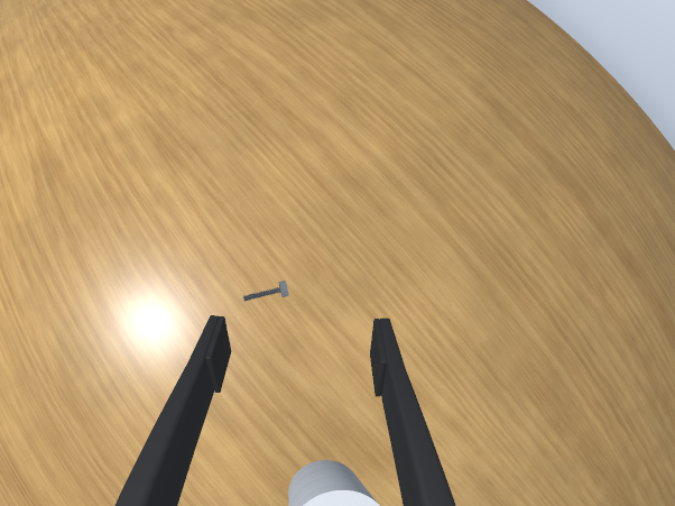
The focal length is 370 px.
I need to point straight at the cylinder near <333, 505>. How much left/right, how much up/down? About 15mm right and 47mm down.
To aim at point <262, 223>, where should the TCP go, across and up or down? Roughly 29mm left and 10mm up.
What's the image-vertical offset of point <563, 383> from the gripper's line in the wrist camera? Point <563, 383> is 79mm down.
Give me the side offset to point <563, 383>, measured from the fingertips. It's 184mm right.
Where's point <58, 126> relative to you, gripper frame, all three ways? Looks like 215mm left, 84mm up and 150mm forward.
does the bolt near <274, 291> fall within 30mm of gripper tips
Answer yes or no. no
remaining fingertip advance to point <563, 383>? Around 28mm to go.
